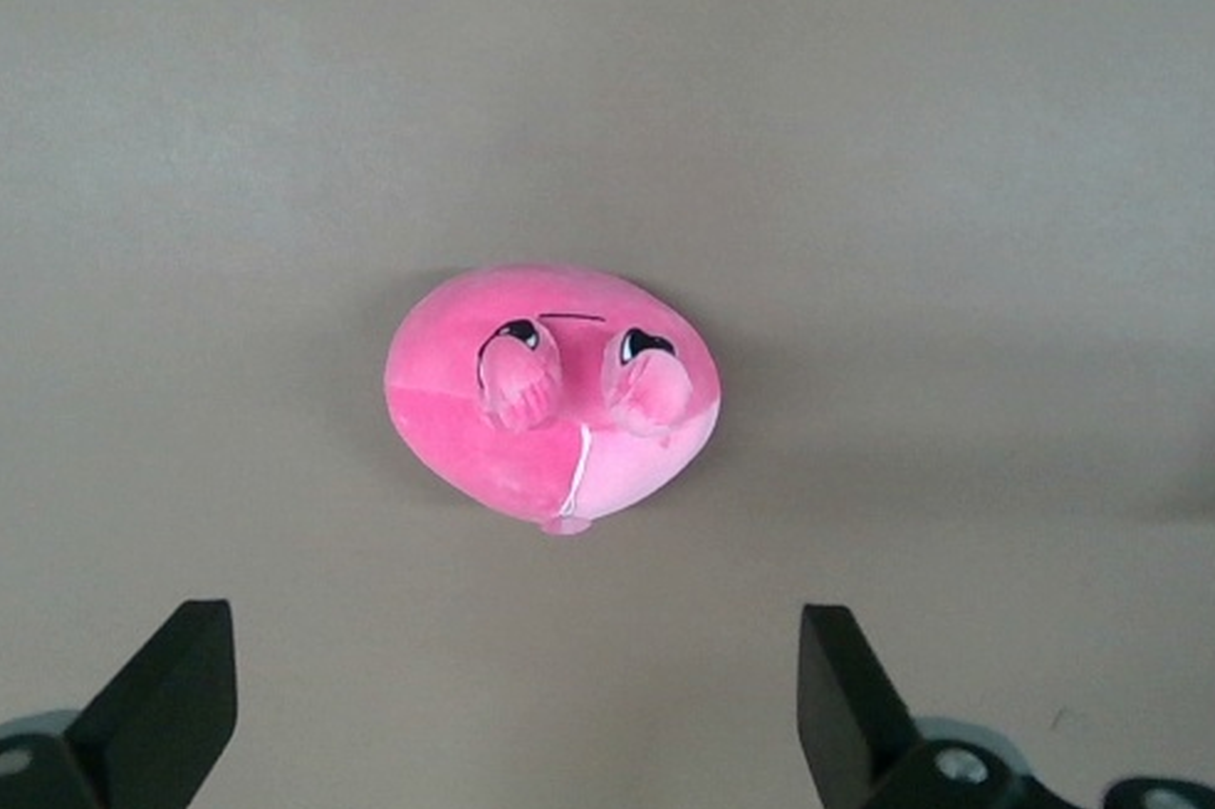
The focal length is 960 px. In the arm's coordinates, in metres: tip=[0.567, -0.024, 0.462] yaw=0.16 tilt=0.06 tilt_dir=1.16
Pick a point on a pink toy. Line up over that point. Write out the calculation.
Pink toy: pixel (550, 387)
Where the gripper would land: (535, 412)
Offset right in the picture ≈ 0.008 m
Offset up in the picture ≈ 0.012 m
Picture right, in the arm's axes = (cos(yaw), sin(yaw)) = (cos(0.16), sin(0.16)) = (0.987, 0.159)
Picture up, in the arm's axes = (-sin(yaw), cos(yaw)) = (-0.159, 0.987)
Move = offset right · picture right + offset up · picture up = 0.008 · (0.987, 0.159) + 0.012 · (-0.159, 0.987) = (0.006, 0.013) m
Goal = tip + move = (0.567, -0.024) + (0.006, 0.013) = (0.573, -0.011) m
Distance to move = √(0.006² + 0.013²) = 0.014 m
Lined up to begin with (within 0.02 m)? 0.014 < 0.02, so yes
